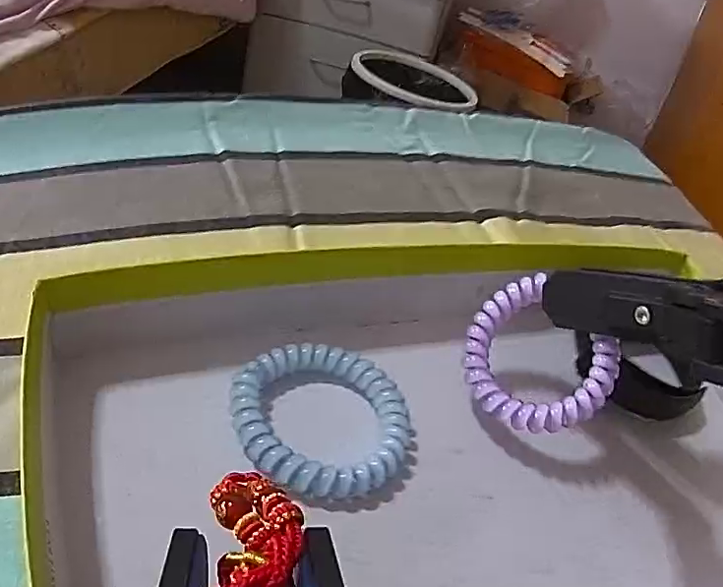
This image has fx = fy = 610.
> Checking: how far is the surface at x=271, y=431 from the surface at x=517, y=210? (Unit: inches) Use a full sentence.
The 3D distance between the surface at x=271, y=431 and the surface at x=517, y=210 comes to 7.7 in.
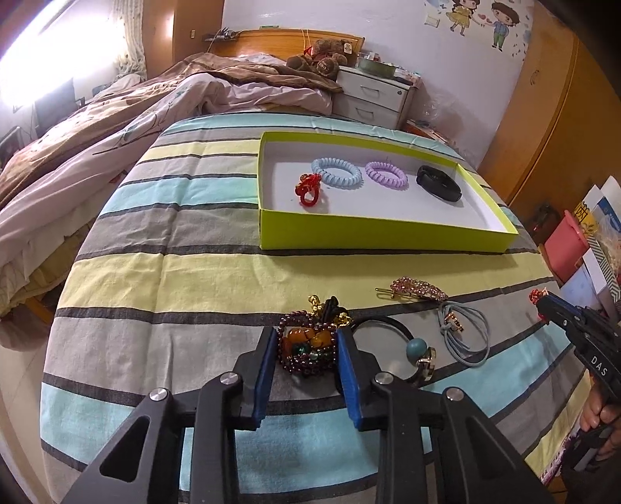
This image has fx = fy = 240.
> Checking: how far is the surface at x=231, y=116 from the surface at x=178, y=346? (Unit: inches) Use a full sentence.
The 3D distance between the surface at x=231, y=116 and the surface at x=178, y=346 comes to 14.6 in.
